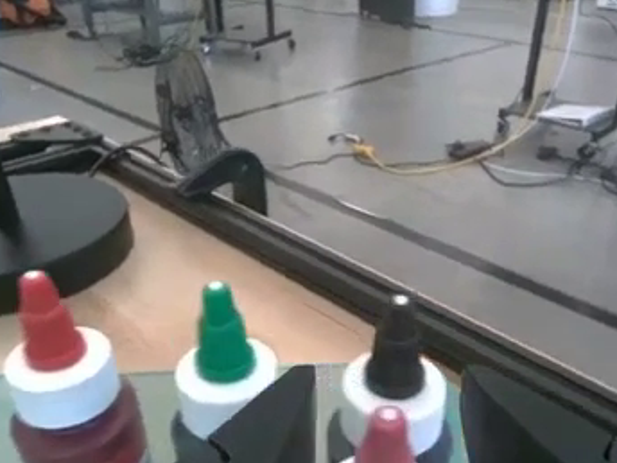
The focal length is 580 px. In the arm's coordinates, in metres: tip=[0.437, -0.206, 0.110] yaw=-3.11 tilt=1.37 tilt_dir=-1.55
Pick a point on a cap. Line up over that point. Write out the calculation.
Cap: pixel (382, 447)
Where the gripper would land: (386, 416)
Gap right in the picture ≈ -0.001 m
Gap up in the picture ≈ -0.004 m
Picture right, in the arm's axes = (cos(yaw), sin(yaw)) = (cos(-3.11), sin(-3.11)) = (-1.000, -0.032)
Picture up, in the arm's axes = (-sin(yaw), cos(yaw)) = (0.032, -1.000)
Move = gap right × picture right + gap up × picture up = -0.001 × (-1.000, -0.032) + (-0.004) × (0.032, -1.000) = (0.001, 0.004) m
Target = tip + move = (0.437, -0.206) + (0.001, 0.004) = (0.438, -0.202) m
Length of the move = √(0.001² + 0.004²) = 0.004 m
Already lined up (within 0.02 m)? 0.004 < 0.02, so yes
